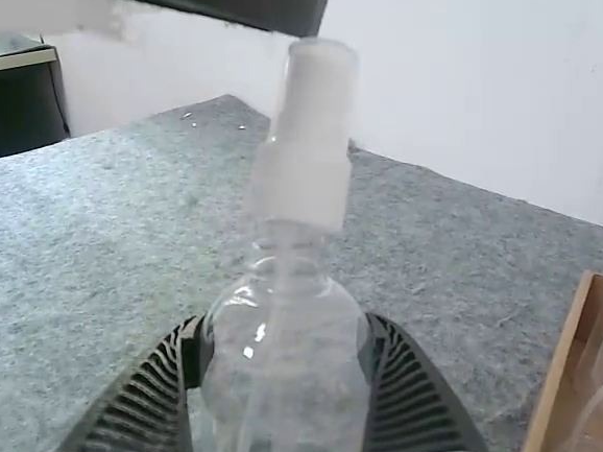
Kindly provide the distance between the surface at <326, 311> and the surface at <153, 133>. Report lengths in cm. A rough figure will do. About 59 cm
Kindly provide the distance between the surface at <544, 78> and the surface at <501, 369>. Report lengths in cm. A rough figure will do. About 26 cm
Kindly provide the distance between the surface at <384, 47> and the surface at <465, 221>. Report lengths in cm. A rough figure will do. About 21 cm
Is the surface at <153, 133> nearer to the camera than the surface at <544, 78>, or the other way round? The surface at <544, 78>
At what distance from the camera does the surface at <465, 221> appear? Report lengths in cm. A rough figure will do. About 45 cm
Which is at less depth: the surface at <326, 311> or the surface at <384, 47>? The surface at <326, 311>
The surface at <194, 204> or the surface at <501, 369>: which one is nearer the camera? The surface at <501, 369>
